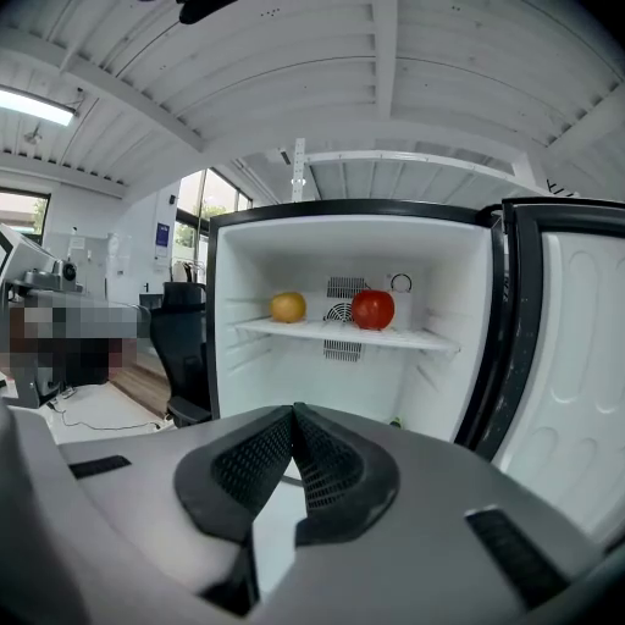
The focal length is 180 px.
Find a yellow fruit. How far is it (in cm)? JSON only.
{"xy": [287, 307], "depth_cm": 33.5}
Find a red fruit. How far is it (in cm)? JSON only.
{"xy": [374, 307], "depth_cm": 29.7}
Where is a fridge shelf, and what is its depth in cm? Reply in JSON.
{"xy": [342, 333], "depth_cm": 27.2}
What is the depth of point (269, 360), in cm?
45.3
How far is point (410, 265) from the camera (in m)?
0.350
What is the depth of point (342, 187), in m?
1.064
